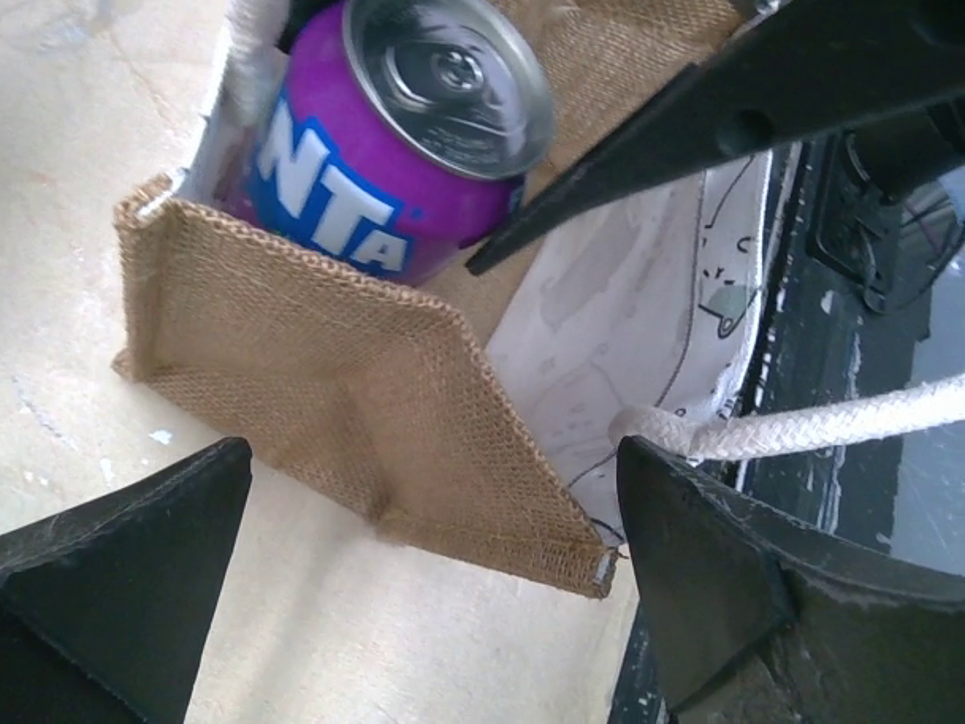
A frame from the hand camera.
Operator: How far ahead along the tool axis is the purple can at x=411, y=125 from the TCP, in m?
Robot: 0.04 m
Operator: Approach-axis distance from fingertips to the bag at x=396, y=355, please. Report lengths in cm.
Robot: 2 cm
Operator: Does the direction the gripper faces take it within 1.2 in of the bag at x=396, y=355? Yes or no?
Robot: yes
